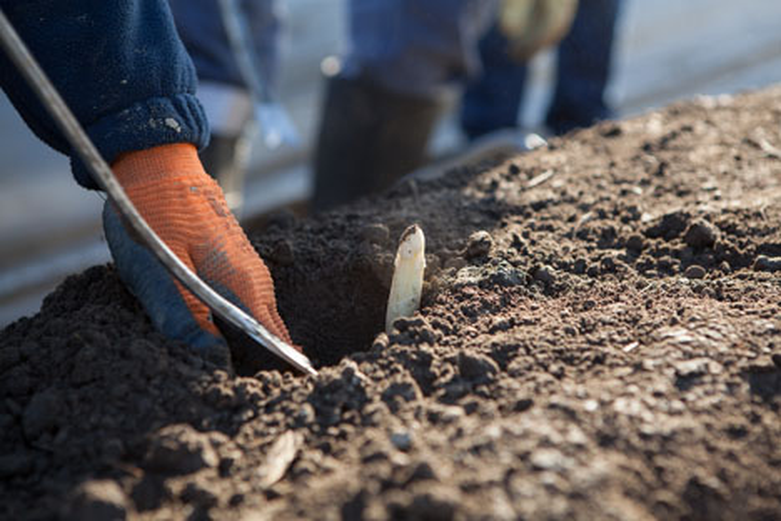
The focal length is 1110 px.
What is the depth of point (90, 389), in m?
0.72
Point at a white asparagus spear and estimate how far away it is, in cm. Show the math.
Location: (406, 276)
Opposite edges: (389, 333), (416, 224)
Span in the image = √((416 - 389)² + (333 - 224)²) = 112 px
True span ≈ 8.2 cm
Distance = focal length · true span / span in the image = 1110 · 8.2 / 112 = 81.3 cm
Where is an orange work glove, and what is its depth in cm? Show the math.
Location: (191, 242)
Opposite edges: (134, 152), (257, 348)
Span in the image = √((257 - 134)² + (348 - 152)²) = 231 px
True span ≈ 16.9 cm
Distance = focal length · true span / span in the image = 1110 · 16.9 / 231 = 81.2 cm
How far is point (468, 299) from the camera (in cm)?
81.2
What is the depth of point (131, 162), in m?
0.81
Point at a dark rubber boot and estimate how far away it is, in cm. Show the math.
Location: (367, 141)
Opposite edges: (312, 197), (418, 97)
Span in the image = √((418 - 312)² + (197 - 97)²) = 146 px
True span ≈ 19.4 cm
Distance = focal length · true span / span in the image = 1110 · 19.4 / 146 = 147.5 cm
